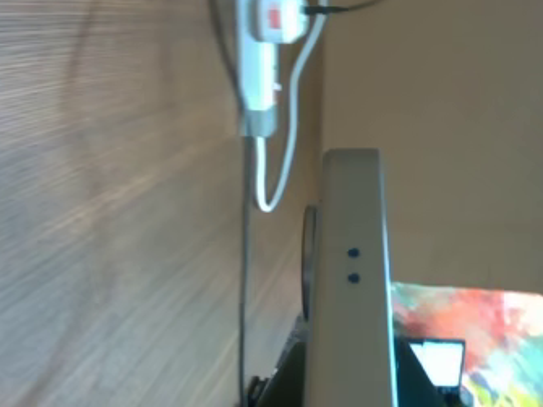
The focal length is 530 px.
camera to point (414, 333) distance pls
About 109.4 inches.
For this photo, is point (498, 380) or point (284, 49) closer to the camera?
Point (284, 49).
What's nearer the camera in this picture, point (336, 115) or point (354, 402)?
Point (354, 402).
